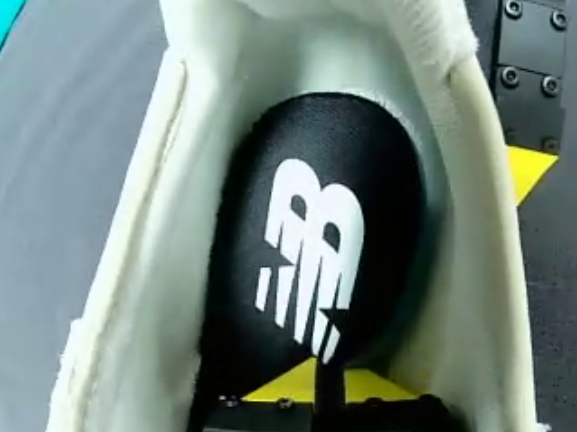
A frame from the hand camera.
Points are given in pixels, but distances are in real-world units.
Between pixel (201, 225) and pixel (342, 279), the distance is 41 mm.
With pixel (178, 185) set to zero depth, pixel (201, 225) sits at 21 mm.
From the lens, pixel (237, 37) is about 72 mm away.
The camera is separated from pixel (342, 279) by 105 mm.
